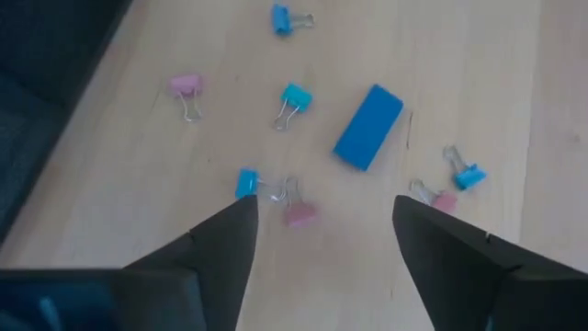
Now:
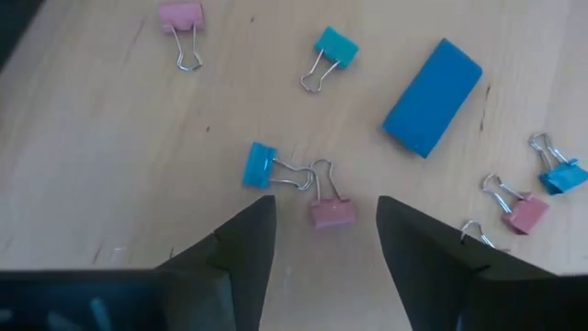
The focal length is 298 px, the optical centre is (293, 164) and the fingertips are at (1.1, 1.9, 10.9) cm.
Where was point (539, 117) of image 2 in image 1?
[449, 135]
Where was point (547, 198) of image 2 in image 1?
[456, 193]
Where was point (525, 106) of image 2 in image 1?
[438, 128]
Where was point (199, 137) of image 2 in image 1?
[203, 167]
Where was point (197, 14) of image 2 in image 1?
[196, 82]
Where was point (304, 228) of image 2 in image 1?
[281, 228]
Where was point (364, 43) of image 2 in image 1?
[318, 91]
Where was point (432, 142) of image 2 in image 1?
[369, 159]
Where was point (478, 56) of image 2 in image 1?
[402, 94]
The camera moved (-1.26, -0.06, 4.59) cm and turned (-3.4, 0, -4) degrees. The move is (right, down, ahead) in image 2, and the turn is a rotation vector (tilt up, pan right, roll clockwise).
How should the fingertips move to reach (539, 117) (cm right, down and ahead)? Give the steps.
In image 1: (449, 135)
Lens distortion: small
Corrected for the turn = (449, 135) rotated by (3.4, 0, 4) degrees = (452, 128)
Disparity in x = 452 - 539 = -87 px
Pixels from centre = 452 - 293 = 159 px
Depth = (focal length * move right - pixels from centre * move ahead) / disparity = (298 * (-1.26) - 159 * 4.59) / (-87) = (-375.48 - 729.81) / (-87) = -1105.29 / (-87) = 12.7 cm
Right of the camera ≈ 10.7 cm
Down from the camera ≈ -2.0 cm
Offset = (right, down, depth) - fingertips = (10.7, -2.0, 12.7) - (1.1, 1.9, 10.9) = (9.6, -3.9, 1.8) cm
Between the fingers? no
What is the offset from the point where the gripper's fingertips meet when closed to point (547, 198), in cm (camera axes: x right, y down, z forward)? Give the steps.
In image 1: (456, 193)
Lens distortion: small
Corrected for the turn = (456, 193) rotated by (3.4, 0, 4) degrees = (453, 186)
Disparity in x = 453 - 547 = -94 px
Pixels from centre = 453 - 293 = 160 px
Depth = (focal length * move right - pixels from centre * move ahead) / disparity = (298 * (-1.26) - 160 * 4.59) / (-94) = (-375.48 - 734.4) / (-94) = -1109.88 / (-94) = 11.8 cm
Right of the camera ≈ 10.2 cm
Down from the camera ≈ 1.4 cm
Offset = (right, down, depth) - fingertips = (10.2, 1.4, 11.8) - (1.1, 1.9, 10.9) = (9.1, -0.5, 0.9) cm
Between the fingers? no
